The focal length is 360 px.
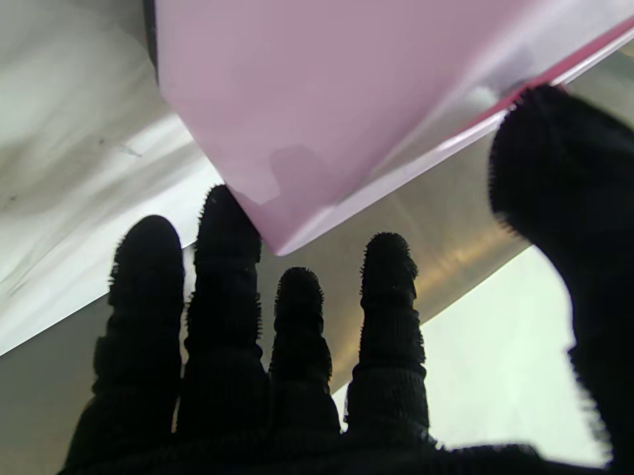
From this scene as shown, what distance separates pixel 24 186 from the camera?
0.398 feet

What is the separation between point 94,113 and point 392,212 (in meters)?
0.30

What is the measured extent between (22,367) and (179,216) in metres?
0.20

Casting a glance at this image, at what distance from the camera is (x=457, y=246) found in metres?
0.38

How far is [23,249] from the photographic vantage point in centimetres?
15.8

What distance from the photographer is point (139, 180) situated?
0.552ft

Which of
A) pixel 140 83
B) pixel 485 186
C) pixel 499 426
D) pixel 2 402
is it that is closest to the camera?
pixel 140 83

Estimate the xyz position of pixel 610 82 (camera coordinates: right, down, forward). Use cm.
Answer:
(37.9, -20.1, 49.9)

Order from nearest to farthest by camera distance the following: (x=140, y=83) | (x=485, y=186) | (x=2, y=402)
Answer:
(x=140, y=83) → (x=2, y=402) → (x=485, y=186)

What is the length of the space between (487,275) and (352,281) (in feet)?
0.46

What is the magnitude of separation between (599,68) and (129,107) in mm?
608

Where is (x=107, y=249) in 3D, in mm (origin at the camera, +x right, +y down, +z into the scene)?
(-135, 7, 220)

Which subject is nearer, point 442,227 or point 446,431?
point 446,431

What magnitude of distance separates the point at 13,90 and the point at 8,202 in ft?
0.18

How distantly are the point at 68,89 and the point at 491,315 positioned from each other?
1.246ft

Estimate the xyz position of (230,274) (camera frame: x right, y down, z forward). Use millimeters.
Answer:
(-23, 10, 96)

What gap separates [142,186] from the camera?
17.6 centimetres

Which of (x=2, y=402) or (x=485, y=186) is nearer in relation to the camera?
(x=2, y=402)

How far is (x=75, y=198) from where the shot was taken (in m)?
0.15

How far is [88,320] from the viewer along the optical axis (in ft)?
0.98

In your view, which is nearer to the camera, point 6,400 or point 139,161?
point 139,161

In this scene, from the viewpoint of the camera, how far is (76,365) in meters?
0.29

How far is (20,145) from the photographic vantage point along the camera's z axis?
0.342ft
